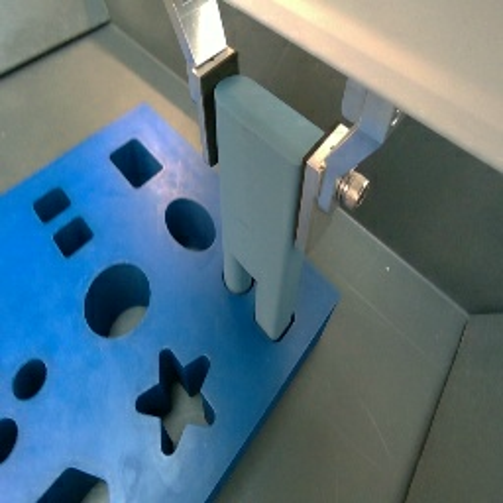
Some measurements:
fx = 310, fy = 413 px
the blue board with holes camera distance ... 189 millimetres
